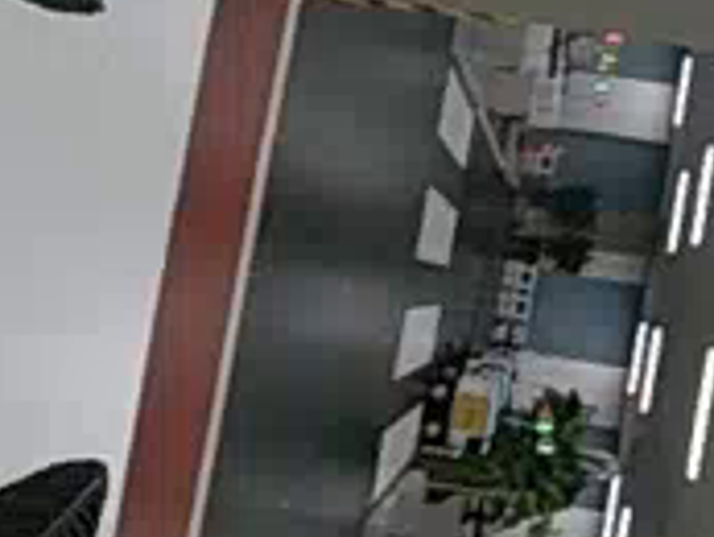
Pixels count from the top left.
Can you tell how far the red floor strip near (x=229, y=154) is from the camera, in m? If it isn't there, say NOT_FOUND. Answer: 2.92 m.
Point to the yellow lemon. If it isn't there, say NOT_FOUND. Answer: NOT_FOUND
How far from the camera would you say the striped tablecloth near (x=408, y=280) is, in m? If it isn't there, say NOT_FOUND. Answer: NOT_FOUND
